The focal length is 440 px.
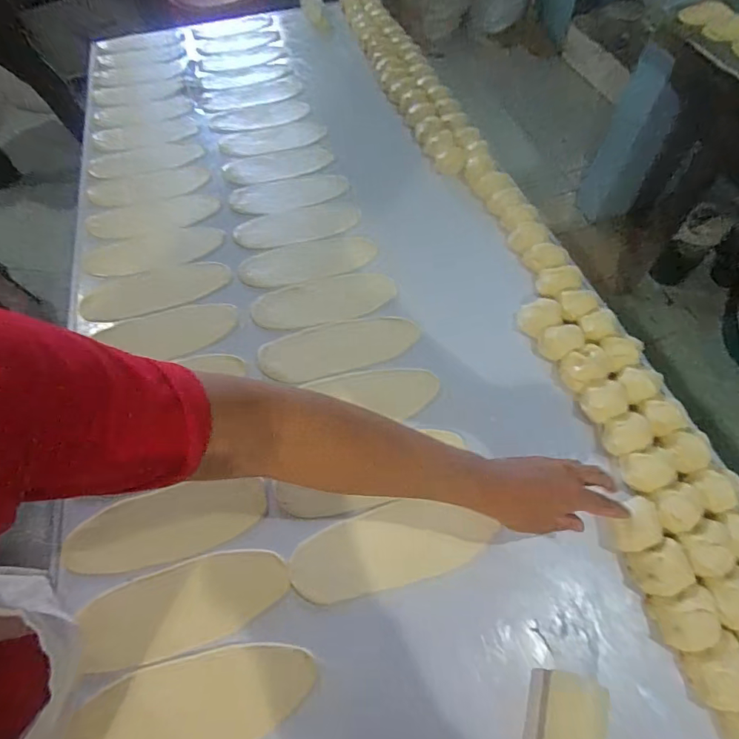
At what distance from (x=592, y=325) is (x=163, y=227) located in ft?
2.421

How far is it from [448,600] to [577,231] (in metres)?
2.027

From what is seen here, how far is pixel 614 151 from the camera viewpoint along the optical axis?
182.2 cm

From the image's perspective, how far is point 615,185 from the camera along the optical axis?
1889 mm

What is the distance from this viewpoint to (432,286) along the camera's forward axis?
0.801 meters

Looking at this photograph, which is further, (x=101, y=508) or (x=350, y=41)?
(x=350, y=41)

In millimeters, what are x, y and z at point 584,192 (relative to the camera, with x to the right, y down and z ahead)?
(976, -808, 2012)

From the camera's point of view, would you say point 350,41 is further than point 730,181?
No

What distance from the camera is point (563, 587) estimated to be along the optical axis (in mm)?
480

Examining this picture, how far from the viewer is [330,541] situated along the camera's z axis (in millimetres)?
503

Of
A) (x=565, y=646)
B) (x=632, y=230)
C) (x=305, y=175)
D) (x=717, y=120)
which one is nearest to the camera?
(x=565, y=646)

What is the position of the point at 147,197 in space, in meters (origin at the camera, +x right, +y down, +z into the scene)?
(-0.436, -0.337, 0.848)

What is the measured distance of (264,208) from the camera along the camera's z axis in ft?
2.651

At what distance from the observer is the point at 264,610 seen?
1.527 ft

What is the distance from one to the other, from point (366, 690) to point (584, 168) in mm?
2280

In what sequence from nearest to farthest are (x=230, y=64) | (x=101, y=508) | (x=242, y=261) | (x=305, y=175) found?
(x=101, y=508)
(x=242, y=261)
(x=305, y=175)
(x=230, y=64)

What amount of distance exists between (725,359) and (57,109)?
3.175 metres

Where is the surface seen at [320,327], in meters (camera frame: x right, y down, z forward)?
(-0.076, -0.065, 0.666)

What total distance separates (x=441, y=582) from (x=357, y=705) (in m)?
0.142

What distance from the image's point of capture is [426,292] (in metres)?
0.801

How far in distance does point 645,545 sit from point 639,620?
0.076 meters

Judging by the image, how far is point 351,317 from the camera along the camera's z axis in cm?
66.9

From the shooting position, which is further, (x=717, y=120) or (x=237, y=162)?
(x=717, y=120)
